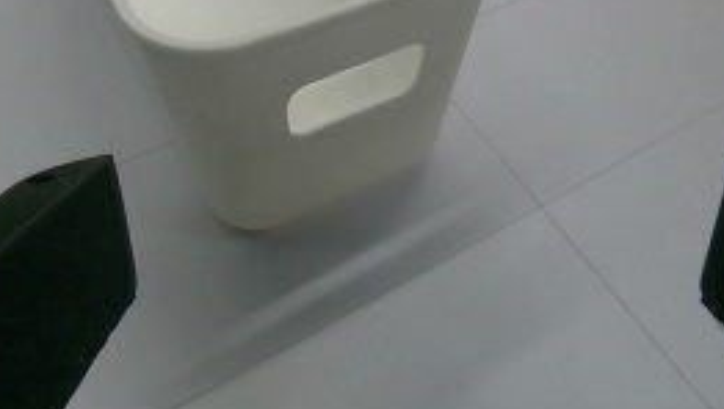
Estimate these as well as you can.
[request] In this picture, how far from the camera is point 393,194? Round it.
[reply] Point 393,194 sits about 9 in away.
[request] Please tell me the depth of point 263,407 as seen from the camera. Round it.
[reply] Depth: 7 in.
[request] Distance from camera: which is greater, point 468,274 or point 244,4?
[reply] Point 244,4 is farther.
[request] For point 227,125 and point 504,366, whose distance to the camera is larger?
[reply] Looks like point 504,366.
